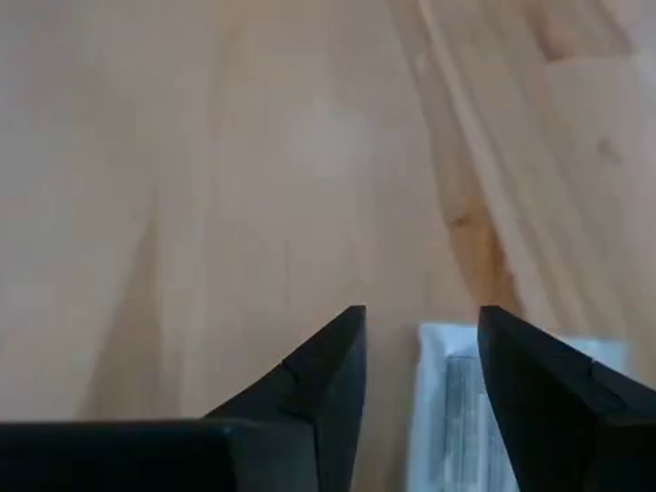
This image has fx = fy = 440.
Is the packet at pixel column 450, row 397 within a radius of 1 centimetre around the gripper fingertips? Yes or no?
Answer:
No
